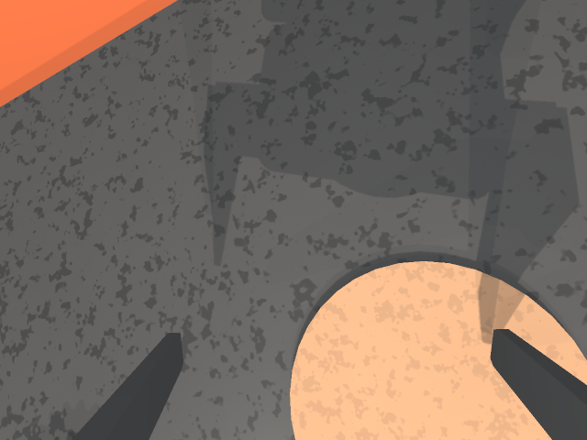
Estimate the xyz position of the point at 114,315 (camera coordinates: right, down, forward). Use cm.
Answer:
(-7.9, 4.2, 15.1)

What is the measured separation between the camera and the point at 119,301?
152 millimetres

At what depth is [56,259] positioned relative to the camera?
16.7 cm

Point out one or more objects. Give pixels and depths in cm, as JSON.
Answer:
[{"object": "coaster", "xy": [419, 358], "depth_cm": 10.9}]

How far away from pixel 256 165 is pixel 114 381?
11.0 centimetres

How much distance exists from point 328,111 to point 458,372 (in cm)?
10.6

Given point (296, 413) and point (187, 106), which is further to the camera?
point (187, 106)

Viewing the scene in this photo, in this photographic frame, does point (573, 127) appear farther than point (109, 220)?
No

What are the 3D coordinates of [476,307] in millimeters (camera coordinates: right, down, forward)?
(58, 28, 108)

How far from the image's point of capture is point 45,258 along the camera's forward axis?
0.169m

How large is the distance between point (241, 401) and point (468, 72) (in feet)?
0.491

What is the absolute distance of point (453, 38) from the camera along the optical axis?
133 millimetres

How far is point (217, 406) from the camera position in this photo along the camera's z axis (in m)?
0.129

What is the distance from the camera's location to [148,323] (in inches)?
5.71

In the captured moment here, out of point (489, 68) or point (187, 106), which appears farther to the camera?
point (187, 106)

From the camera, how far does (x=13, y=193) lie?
0.610 feet

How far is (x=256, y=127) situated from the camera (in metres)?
0.150

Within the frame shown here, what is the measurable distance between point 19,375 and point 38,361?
1.2cm
